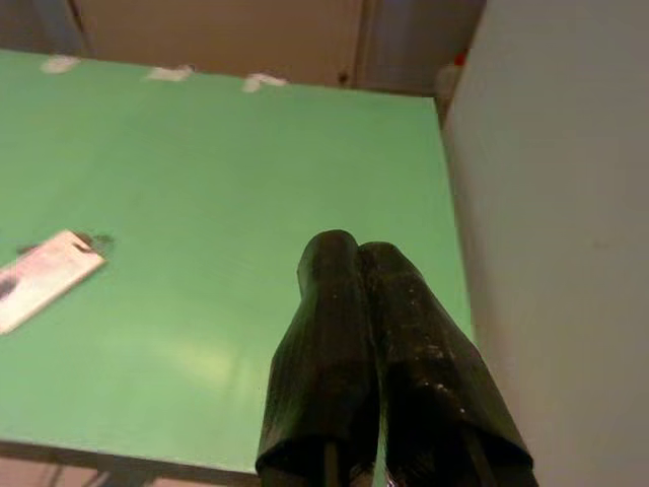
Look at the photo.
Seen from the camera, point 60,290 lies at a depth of 28.9 cm.
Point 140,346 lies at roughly 27.0 cm from the camera.
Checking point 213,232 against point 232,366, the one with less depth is point 232,366.
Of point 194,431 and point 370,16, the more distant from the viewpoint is point 370,16.
